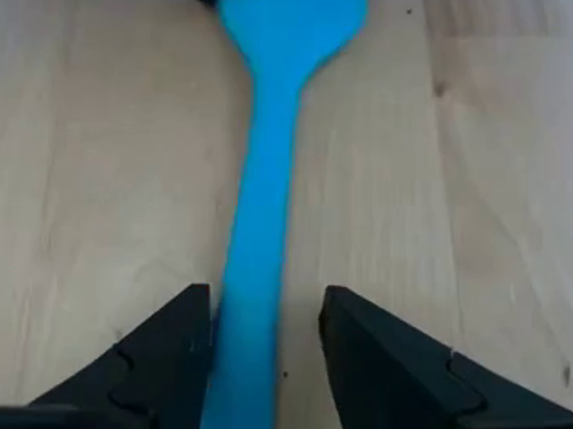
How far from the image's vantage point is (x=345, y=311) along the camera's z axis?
93mm

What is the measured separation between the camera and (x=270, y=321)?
109 mm

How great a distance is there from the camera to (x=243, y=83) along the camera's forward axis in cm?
13.1

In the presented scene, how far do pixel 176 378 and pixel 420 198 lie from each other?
0.08 meters

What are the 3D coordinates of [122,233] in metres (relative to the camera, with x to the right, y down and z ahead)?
(-0.038, 0.004, 0.115)

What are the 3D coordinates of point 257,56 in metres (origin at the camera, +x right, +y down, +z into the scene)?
(-0.008, -0.039, 0.129)

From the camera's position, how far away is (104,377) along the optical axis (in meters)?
0.06

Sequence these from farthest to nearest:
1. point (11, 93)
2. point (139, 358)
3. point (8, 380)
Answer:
point (11, 93) → point (8, 380) → point (139, 358)

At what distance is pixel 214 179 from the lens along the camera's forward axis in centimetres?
12.2

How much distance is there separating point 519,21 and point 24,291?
140mm

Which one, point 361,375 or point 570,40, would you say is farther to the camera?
point 570,40

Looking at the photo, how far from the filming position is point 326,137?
0.13 m

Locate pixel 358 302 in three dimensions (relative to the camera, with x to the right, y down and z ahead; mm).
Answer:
(13, 16, 99)

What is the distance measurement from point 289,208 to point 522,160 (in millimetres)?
56

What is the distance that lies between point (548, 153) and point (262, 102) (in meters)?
0.07

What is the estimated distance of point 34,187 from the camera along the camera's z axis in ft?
0.39

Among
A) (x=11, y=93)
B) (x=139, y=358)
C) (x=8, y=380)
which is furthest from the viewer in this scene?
(x=11, y=93)

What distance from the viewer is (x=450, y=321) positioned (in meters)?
0.12

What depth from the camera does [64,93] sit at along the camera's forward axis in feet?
0.41

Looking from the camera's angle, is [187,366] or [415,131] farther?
[415,131]

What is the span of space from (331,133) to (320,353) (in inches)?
2.05

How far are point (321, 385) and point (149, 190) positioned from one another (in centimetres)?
5.8

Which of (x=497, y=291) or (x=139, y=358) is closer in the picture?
(x=139, y=358)
